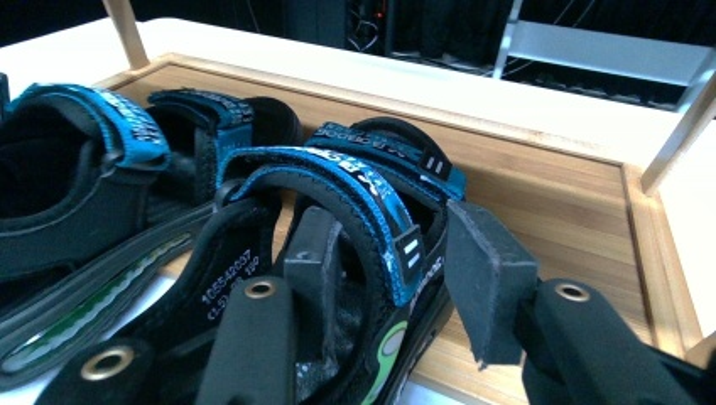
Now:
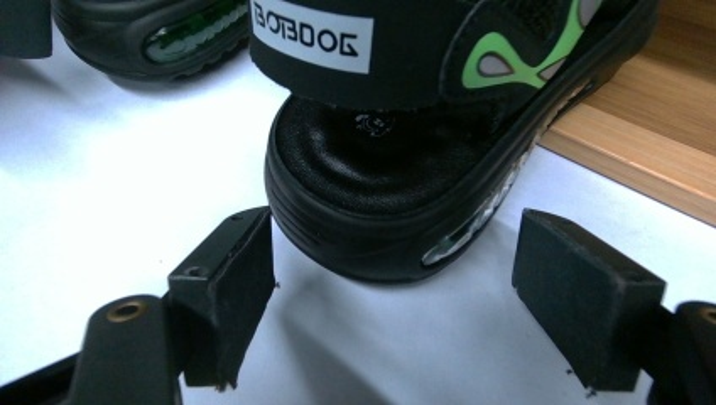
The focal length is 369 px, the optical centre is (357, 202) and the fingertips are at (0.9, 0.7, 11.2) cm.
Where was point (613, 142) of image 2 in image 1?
[451, 372]
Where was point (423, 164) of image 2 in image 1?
out of view
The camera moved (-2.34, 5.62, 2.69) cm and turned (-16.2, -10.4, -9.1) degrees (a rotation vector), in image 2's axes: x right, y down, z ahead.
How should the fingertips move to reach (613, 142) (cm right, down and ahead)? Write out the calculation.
Same point in image 1: (451, 372)
Lens distortion: small
With the camera's turn undone = (451, 372) rotated by (16.2, 10.4, 9.1) degrees = (495, 280)
Shift in y = 280 − 142 = 138 px
Pixels from centre = 280 − 202 = 78 px
Depth = (focal length × move down − pixels from centre × move ahead) / shift = (369 × 5.62 − 78 × 2.69) / 138 = (2073.78 − 209.82) / 138 = 1863.96 / 138 = 13.5 cm
Right of the camera = (x − centre x) × depth / focal length = (613 − 357) × 13.5 / 369 = 9.4 cm
Down from the camera = (y − centre y) × depth / focal length = (142 − 202) × 13.5 / 369 = -2.2 cm
From the fingertips = (right, down, depth) − fingertips = (9.4, -2.2, 13.5) − (0.9, 0.7, 11.2) = (8.5, -2.9, 2.3) cm
Between the fingers? no
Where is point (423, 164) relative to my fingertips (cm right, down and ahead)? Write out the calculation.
Same point in image 1: out of view, so can't triangulate
Depth by eye ≈ 8.2 cm
Right of the camera = (x − centre x) × depth / focal length = (423 − 357) × 8.2 / 369 = 1.5 cm
Down from the camera = (y − centre y) × depth / focal length = (164 − 202) × 8.2 / 369 = -0.8 cm
From the fingertips = (right, down, depth) − fingertips = (1.5, -0.8, 8.2) − (0.9, 0.7, 11.2) = (0.6, -1.5, -3.0) cm
Between the fingers? no
